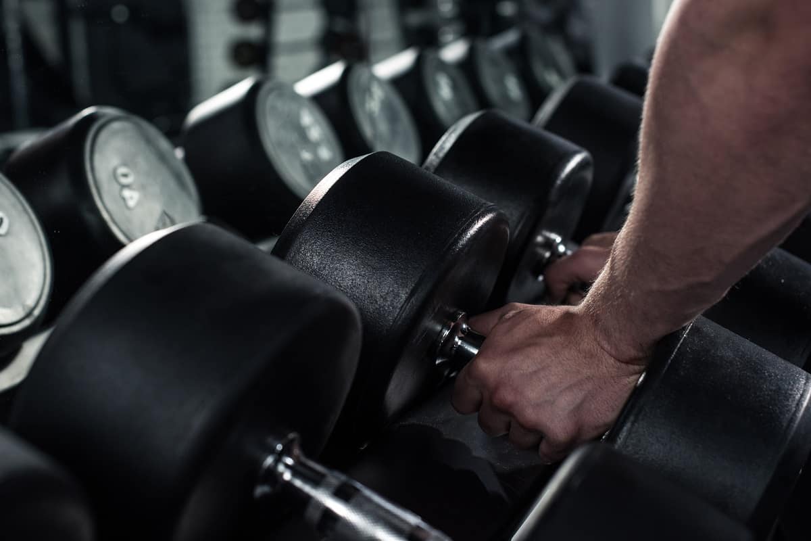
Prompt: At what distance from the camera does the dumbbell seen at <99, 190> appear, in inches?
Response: 44.2in

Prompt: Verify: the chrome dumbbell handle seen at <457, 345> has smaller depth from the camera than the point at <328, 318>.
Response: no

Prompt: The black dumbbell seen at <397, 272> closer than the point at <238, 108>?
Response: yes

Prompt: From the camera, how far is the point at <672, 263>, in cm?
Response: 89.0cm

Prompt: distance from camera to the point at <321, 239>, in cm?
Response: 94.5cm

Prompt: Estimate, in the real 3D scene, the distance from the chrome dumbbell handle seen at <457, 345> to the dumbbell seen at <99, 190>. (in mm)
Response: 353mm

